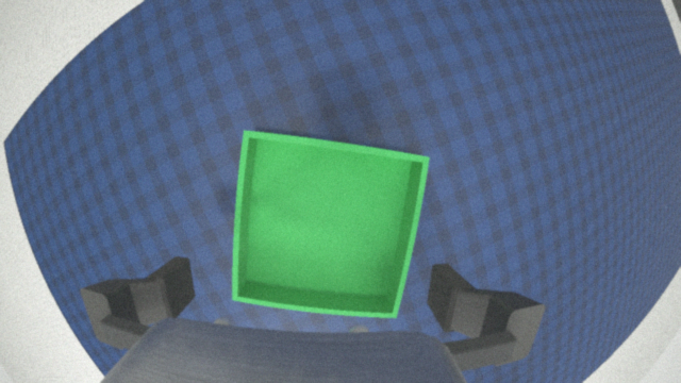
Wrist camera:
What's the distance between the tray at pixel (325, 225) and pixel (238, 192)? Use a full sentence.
A string stretched from the tray at pixel (325, 225) to pixel (238, 192) would measure 7.1 cm.

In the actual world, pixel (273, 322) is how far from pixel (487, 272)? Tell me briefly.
Straight-line distance, pixel (273, 322) to pixel (487, 272): 20.4 cm.

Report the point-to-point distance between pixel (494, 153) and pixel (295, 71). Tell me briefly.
Straight-line distance, pixel (494, 153) to pixel (295, 71): 18.1 cm.

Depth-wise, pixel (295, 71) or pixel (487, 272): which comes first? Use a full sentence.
Out of pixel (295, 71) and pixel (487, 272), closest to the camera is pixel (295, 71).

